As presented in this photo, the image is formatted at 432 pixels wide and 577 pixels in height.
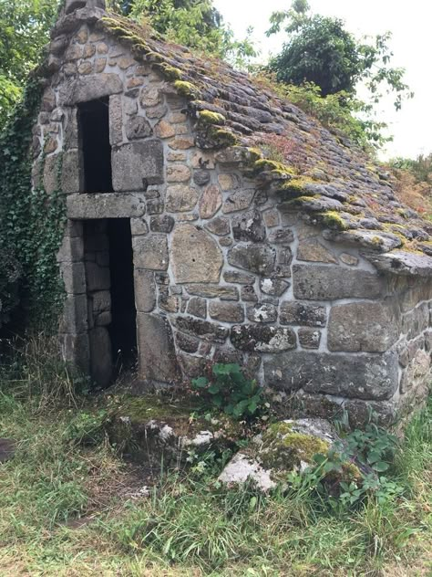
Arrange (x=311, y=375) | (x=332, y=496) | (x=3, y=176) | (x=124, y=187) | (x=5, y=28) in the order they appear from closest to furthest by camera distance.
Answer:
(x=332, y=496)
(x=311, y=375)
(x=124, y=187)
(x=3, y=176)
(x=5, y=28)

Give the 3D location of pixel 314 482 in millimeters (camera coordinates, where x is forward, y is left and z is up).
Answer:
(3398, -634, -1242)

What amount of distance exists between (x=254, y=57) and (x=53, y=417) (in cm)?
1069

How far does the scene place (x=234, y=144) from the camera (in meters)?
4.39

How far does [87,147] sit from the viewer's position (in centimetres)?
604

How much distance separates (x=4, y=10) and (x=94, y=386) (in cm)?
838

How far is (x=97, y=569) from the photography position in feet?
10.0

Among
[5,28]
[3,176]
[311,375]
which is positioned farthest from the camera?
[5,28]

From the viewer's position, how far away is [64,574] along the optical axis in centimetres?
301

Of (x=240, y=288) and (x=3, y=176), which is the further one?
(x=3, y=176)

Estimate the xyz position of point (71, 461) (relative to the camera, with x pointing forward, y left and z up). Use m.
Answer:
(4.29, 1.17, -1.40)

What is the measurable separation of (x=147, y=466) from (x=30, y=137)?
162 inches

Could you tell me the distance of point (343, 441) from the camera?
12.5ft

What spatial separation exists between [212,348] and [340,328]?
1.23 meters

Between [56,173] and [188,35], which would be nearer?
[56,173]

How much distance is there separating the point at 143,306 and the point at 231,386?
1.28 m

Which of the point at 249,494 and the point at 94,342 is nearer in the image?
the point at 249,494

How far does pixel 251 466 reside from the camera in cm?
363

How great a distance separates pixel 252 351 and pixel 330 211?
1.33 metres

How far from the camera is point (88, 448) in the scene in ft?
14.8

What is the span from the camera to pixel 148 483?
402cm

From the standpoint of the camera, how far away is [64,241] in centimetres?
583

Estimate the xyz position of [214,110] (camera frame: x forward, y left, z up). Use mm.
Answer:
(4684, 12, 1567)
